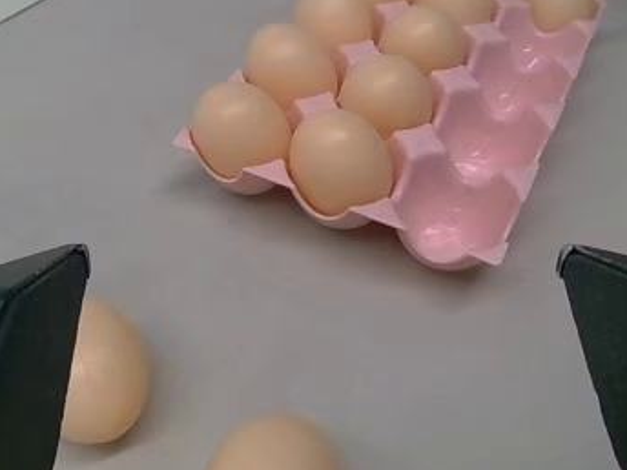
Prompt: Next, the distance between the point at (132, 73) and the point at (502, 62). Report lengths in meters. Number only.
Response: 0.181

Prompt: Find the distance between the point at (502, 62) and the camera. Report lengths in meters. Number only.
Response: 0.344

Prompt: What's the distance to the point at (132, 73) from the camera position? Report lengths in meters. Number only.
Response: 0.360

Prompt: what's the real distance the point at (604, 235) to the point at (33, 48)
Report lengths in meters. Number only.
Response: 0.293

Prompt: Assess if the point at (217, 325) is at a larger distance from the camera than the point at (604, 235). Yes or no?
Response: No.

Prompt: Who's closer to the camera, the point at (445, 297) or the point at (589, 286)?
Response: point at (589, 286)

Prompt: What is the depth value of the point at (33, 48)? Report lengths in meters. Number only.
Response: 0.372

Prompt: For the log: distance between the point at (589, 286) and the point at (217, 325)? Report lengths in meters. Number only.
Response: 0.171

